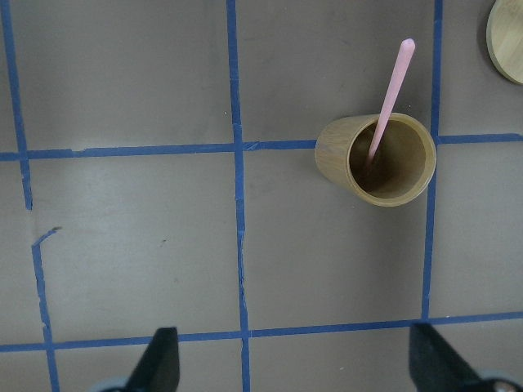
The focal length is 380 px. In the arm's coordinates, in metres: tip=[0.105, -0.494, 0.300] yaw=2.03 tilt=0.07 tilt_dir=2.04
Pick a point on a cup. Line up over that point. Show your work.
Cup: pixel (402, 169)
Spot straight below the gripper: (256, 216)
Gap right in the image ~ 0.144 m
Gap up in the image ~ 0.057 m
Image right, in the arm's axes = (cos(yaw), sin(yaw)) = (cos(2.03), sin(2.03)) = (-0.443, 0.896)
Image up, in the arm's axes = (-sin(yaw), cos(yaw)) = (-0.896, -0.443)
Move = gap right * image right + gap up * image up = 0.144 * (-0.443, 0.896) + 0.057 * (-0.896, -0.443) = (-0.115, 0.104) m
Goal = tip + move = (0.105, -0.494) + (-0.115, 0.104) = (-0.010, -0.390) m
Distance to move = sqrt((-0.115)**2 + 0.104**2) = 0.155 m
Lined up already (within 0.02 m)? 0.155 >= 0.02, so no
